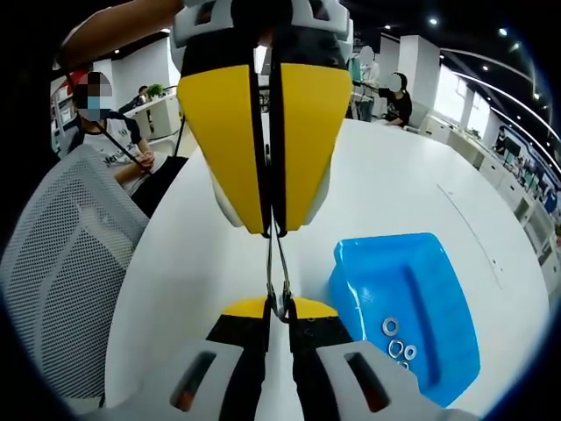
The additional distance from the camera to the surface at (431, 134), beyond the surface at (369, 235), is 212.9 centimetres.
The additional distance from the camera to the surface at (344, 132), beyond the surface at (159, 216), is 28.6 centimetres.
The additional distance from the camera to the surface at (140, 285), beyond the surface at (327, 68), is 11.1 centimetres.
